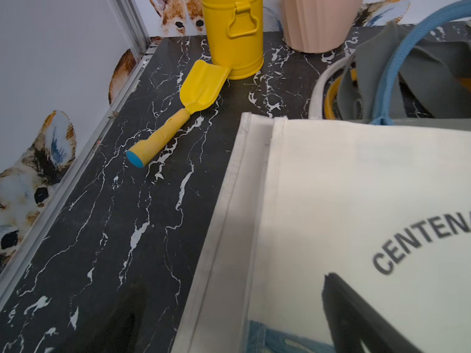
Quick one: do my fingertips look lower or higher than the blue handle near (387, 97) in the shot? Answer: In the shot, the fingertips appear lower than the blue handle near (387, 97).
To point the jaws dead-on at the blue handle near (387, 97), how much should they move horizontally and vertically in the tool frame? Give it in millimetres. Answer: It's 132 millimetres to the right and 59 millimetres up in the gripper's frame.
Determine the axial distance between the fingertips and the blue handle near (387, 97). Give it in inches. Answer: 4.9 inches from the fingertips.
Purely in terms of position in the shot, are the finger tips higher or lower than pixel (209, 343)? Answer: The finger tips are higher in the shot.
